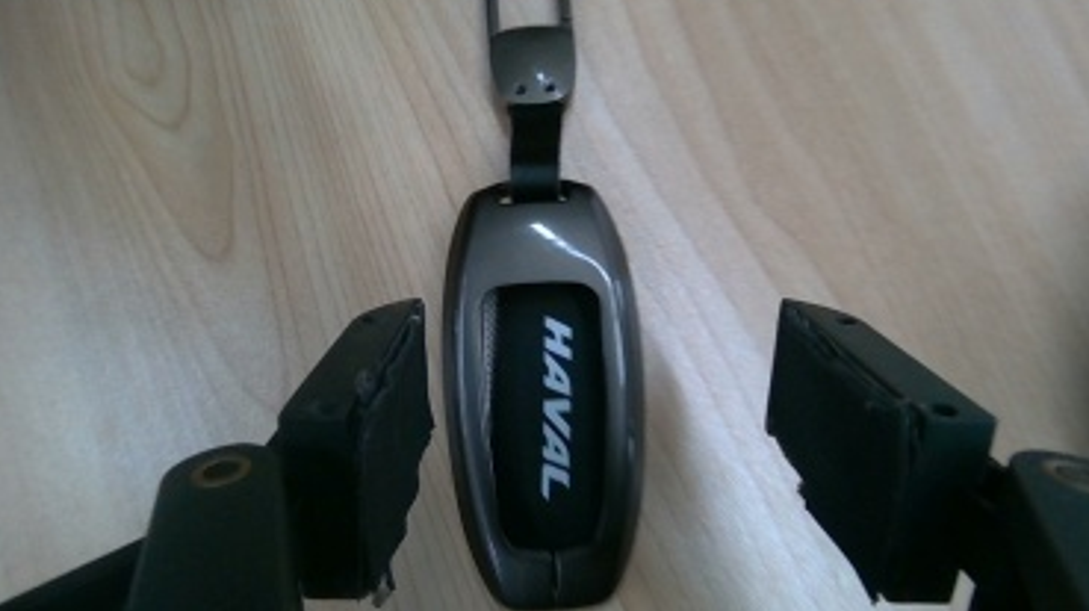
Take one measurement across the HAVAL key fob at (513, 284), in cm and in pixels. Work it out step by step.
True size: about 3.8 cm
Endpoints: (446, 289), (628, 277)
Apparent size = sqrt((628 - 446)^2 + (289 - 277)^2) = 182 px
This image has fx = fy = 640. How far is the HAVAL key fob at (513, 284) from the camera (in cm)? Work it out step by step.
Depth = focal length * true size / apparent size = 640 * 3.8 / 182 = 13.4 cm
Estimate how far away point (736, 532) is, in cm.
14.1
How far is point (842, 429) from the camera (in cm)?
8.2
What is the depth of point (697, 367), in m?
0.147
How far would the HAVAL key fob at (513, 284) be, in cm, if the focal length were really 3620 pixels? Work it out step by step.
Depth = focal length * true size / apparent size = 3620 * 3.8 / 182 = 75.6 cm
